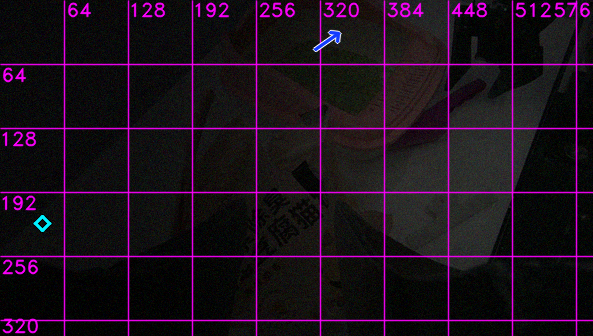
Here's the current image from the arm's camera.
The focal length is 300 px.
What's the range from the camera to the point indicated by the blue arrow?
63.5 centimeters
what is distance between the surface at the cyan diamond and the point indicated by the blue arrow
68.3 centimeters
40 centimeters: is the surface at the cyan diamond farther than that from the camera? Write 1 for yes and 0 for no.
1
